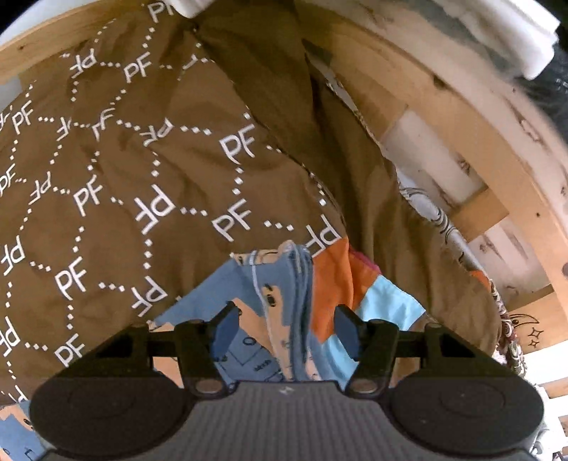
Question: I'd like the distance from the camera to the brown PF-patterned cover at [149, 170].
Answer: 17.8 centimetres

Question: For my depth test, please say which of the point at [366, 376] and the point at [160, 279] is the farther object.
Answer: the point at [160, 279]

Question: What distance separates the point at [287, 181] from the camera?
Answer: 20.0 centimetres

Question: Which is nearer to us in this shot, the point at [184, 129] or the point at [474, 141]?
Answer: the point at [184, 129]

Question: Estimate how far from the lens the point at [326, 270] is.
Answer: 21.5 centimetres

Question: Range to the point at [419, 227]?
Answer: 23.4 centimetres

